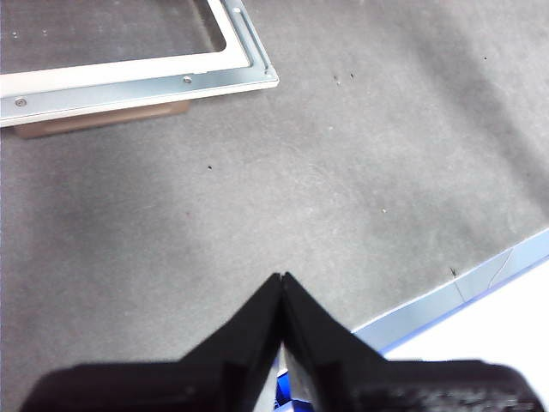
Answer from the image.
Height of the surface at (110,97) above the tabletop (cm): 4.3
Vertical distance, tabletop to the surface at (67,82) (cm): 4.2
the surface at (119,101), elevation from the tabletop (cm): 4.3
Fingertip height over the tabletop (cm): 20.1
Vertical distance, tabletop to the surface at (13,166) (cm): 0.0
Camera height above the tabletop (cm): 31.8
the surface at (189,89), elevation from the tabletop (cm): 4.4
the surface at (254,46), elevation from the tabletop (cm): 3.6
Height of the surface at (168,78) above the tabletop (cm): 4.3
